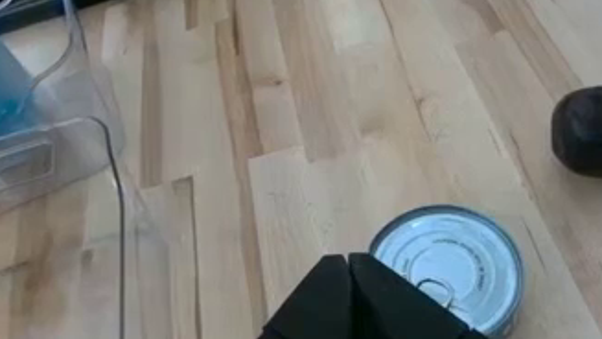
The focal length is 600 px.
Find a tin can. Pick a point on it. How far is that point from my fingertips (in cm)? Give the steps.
Where the fingertips would meet: at (349, 275), depth ~ 11.0 cm
Tin can: at (442, 245), depth ~ 33.6 cm
Ahead = object depth - fingertip depth = 33.6 - 11.0 = 22.6 cm
Right of the fingertips ~ 7.4 cm
Down from the fingertips ~ 2.3 cm
Straight-line distance = sqrt(ahead**2 + right**2 + down**2) = sqrt(22.6**2 + 7.4**2 + 2.3**2) = 23.9 cm
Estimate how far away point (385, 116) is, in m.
0.45
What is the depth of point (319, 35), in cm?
52.2
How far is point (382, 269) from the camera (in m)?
0.10
